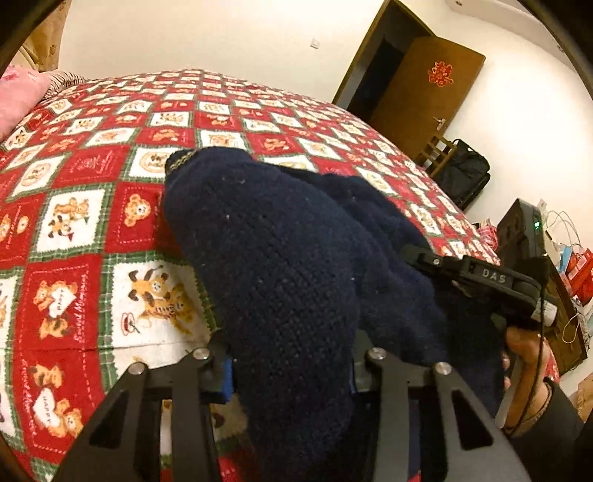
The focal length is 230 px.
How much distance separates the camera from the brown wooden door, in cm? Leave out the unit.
171.5
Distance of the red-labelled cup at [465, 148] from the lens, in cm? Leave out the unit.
red-labelled cup not visible
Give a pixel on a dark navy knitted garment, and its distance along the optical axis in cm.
[282, 267], 7.9 cm
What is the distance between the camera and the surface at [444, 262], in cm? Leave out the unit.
15.9
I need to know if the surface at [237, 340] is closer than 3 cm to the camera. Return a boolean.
false
